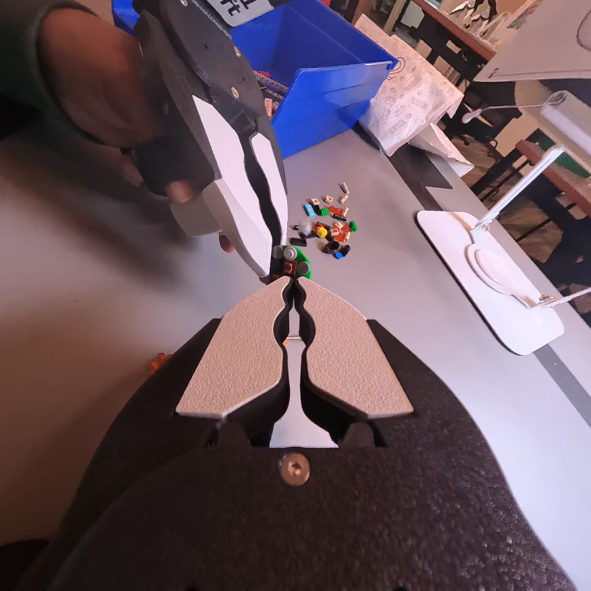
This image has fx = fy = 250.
**Is the spot at pixel (202, 297) farther from the camera than the spot at pixel (180, 139)?**
Yes

**The spot at pixel (29, 24) is how far from the camera? Reply in plain English.**
The spot at pixel (29, 24) sits 0.133 m from the camera.

**Is the spot at pixel (274, 35) in front of the spot at pixel (564, 518), as seen from the camera?**
No

